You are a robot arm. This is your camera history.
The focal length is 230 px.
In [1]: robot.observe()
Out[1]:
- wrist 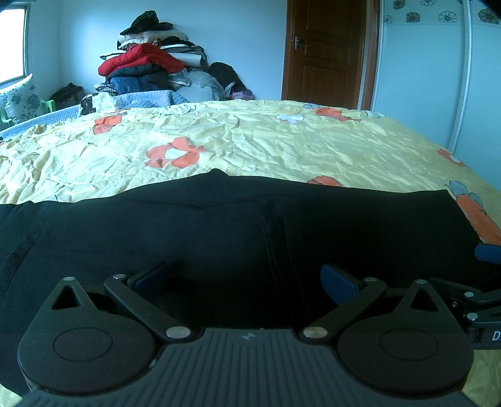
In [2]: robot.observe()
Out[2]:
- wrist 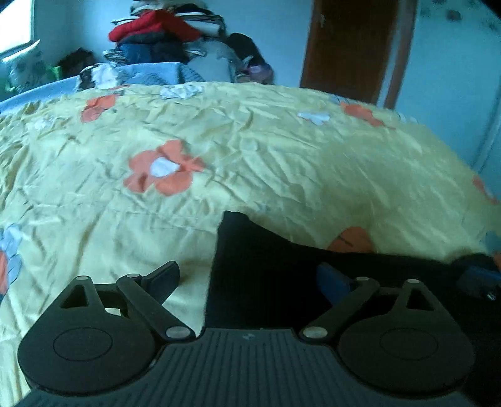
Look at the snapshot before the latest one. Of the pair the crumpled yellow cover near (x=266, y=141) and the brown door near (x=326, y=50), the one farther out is the brown door.
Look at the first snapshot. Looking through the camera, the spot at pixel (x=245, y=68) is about 198.5 cm away.
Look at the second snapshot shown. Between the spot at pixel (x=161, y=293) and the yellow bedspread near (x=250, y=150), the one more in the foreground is the spot at pixel (x=161, y=293).
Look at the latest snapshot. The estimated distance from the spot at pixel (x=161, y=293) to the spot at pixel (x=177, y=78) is 80.5 cm.
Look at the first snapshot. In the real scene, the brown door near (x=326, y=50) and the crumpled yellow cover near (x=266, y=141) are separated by 224.1 cm, point to point.
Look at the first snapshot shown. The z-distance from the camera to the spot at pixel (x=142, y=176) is 25.3 cm.
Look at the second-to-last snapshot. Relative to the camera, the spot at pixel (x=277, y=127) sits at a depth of 40.2 cm.
